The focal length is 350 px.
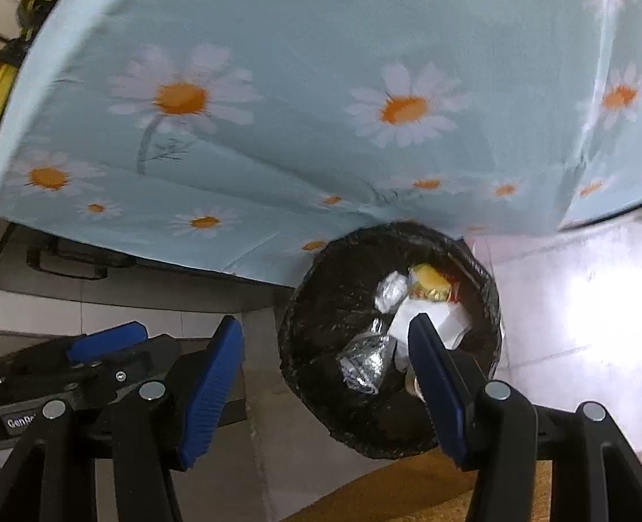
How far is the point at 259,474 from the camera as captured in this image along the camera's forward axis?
3.328ft

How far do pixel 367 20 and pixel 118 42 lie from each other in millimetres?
83

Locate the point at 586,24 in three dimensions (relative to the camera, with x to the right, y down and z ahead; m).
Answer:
(0.104, -0.089, 0.083)

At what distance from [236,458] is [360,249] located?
89.5cm

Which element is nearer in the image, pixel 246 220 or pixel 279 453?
pixel 246 220

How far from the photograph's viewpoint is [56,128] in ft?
0.376

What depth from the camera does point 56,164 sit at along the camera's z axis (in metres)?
0.140

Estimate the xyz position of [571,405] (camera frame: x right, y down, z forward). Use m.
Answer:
(0.600, 0.361, 0.635)

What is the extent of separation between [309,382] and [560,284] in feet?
2.160

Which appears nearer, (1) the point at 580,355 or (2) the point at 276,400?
(1) the point at 580,355

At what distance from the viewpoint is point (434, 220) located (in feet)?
1.074

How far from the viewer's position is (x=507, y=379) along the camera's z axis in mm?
731

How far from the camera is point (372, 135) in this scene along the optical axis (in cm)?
16.7

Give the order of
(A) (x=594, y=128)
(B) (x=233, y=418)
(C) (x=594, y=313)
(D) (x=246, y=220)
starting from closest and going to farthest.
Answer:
(A) (x=594, y=128)
(D) (x=246, y=220)
(C) (x=594, y=313)
(B) (x=233, y=418)

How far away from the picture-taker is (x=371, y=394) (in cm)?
43.0

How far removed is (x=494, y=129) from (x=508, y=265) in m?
0.707

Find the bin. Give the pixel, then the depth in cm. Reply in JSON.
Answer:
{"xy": [389, 344], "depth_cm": 42.3}

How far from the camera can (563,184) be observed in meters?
0.243
